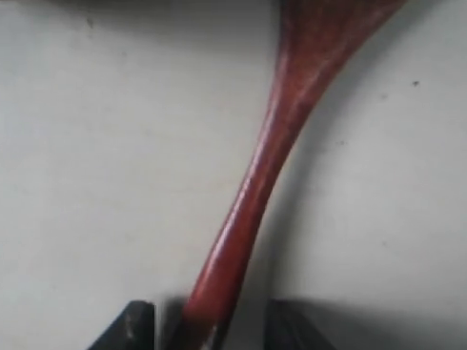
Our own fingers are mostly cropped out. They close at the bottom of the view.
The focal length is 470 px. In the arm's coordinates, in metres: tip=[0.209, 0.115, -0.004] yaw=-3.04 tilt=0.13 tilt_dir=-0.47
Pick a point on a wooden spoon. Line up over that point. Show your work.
Wooden spoon: pixel (323, 30)
Where the gripper would land: (212, 334)
Error right in the picture: about 0.022 m
Error up in the picture: about 0.073 m
Picture right, in the arm's axes = (cos(yaw), sin(yaw)) = (cos(-3.04), sin(-3.04)) = (-0.995, -0.101)
Picture up, in the arm's axes = (-sin(yaw), cos(yaw)) = (0.101, -0.995)
Move = error right * picture right + error up * picture up = 0.022 * (-0.995, -0.101) + 0.073 * (0.101, -0.995) = (-0.015, -0.075) m
New position = tip + move = (0.209, 0.115) + (-0.015, -0.075) = (0.194, 0.040) m
Length of the move = sqrt((-0.015)^2 + (-0.075)^2) = 0.076 m
Lined up to begin with (within 0.02 m)? 0.076 >= 0.02, so no
